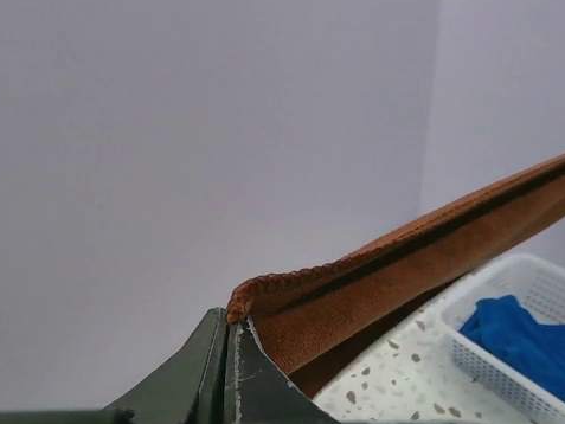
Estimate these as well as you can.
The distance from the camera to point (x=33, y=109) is 0.50 metres.
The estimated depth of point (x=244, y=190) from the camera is 0.74 metres.
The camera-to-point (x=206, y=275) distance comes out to 0.76 metres.
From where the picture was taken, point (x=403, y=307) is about 0.19 metres away.
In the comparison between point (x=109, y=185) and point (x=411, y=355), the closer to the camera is point (x=109, y=185).
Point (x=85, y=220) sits 0.59 metres from the camera.
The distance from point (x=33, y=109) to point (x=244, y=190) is 0.33 metres.
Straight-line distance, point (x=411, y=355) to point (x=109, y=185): 0.57 metres.
